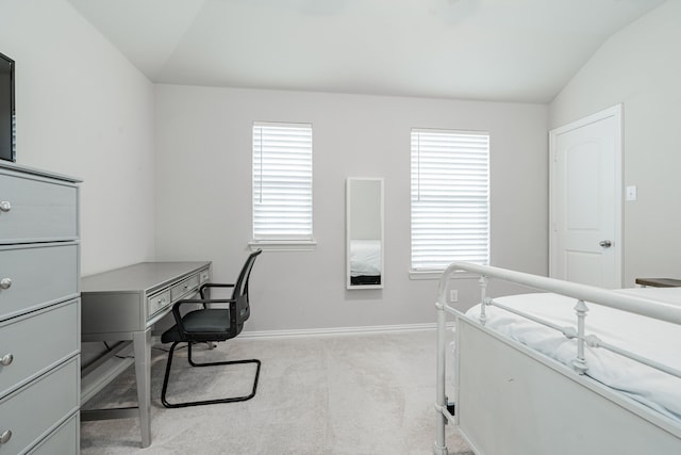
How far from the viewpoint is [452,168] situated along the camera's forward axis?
3316 mm

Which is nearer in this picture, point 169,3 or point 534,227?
point 169,3

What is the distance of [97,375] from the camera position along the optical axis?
1983mm

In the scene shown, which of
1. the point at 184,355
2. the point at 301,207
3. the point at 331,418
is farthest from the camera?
the point at 301,207

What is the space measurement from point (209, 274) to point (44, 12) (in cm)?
200

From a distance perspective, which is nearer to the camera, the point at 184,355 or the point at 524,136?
the point at 184,355

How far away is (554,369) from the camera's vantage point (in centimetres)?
86

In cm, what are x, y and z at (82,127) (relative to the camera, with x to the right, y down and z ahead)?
(-166, -64, 201)

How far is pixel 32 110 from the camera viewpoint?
64.4 inches

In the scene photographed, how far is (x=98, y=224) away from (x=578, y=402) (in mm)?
2699

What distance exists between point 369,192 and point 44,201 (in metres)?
2.43

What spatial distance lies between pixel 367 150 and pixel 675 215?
2.45 m

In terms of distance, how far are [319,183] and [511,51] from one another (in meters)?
2.10

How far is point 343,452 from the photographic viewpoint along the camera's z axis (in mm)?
1521

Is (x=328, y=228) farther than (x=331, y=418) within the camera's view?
Yes

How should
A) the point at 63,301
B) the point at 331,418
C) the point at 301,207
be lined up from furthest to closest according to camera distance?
the point at 301,207
the point at 331,418
the point at 63,301

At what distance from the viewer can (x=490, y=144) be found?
132 inches

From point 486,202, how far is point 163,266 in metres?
3.16

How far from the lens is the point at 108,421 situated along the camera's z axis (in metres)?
1.78

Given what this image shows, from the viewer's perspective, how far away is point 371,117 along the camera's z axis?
10.4ft

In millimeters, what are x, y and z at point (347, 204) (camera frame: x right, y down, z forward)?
(68, -231, 3100)

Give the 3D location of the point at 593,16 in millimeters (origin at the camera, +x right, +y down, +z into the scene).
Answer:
(2066, -1722, 2562)

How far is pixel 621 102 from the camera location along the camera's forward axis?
268cm
